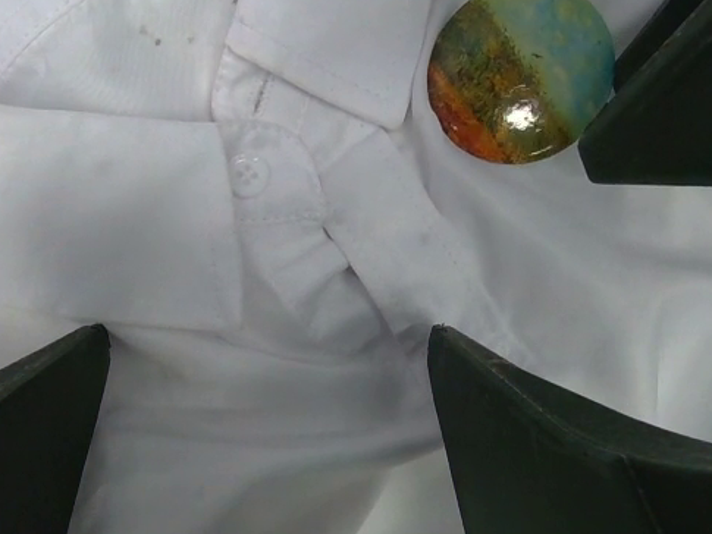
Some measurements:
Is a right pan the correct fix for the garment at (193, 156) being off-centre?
No
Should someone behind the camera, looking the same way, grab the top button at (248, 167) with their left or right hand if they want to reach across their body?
Right
